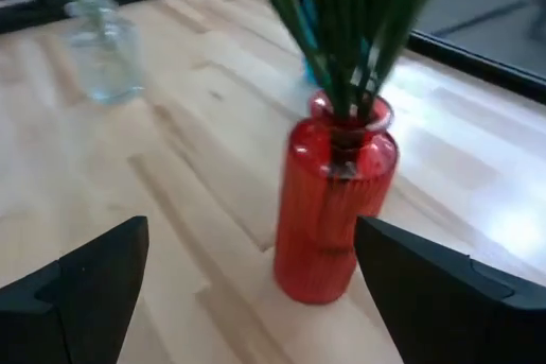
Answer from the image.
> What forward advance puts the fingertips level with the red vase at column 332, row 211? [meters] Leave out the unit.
0.05
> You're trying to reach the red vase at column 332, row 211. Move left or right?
right
